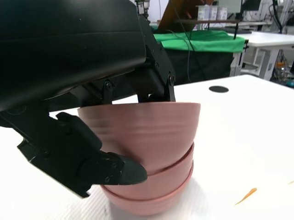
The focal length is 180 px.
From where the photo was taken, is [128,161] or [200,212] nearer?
[128,161]

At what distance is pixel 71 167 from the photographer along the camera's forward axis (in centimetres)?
8.6

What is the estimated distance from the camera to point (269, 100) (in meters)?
0.479

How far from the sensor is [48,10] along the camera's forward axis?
2.22 inches

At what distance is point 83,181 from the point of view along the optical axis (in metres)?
0.090

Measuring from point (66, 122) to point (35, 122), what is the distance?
1.5 cm

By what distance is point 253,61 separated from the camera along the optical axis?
10.053ft

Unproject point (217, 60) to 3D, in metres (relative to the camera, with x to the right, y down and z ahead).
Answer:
(0.336, -0.248, 0.902)

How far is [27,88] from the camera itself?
5.7 centimetres

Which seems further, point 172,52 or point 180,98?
point 172,52

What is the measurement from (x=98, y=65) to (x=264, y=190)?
27.1 centimetres

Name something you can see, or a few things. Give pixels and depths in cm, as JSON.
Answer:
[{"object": "top pink bowl", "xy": [143, 130], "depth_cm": 12.6}]

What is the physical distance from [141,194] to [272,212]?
16.5 cm

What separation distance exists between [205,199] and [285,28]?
2.856 meters

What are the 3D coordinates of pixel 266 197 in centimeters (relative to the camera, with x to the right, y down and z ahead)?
(14.9, 11.2, 22.9)

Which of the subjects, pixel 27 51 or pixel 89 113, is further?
pixel 89 113

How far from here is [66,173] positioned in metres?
0.085

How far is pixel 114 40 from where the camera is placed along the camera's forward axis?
0.075 m
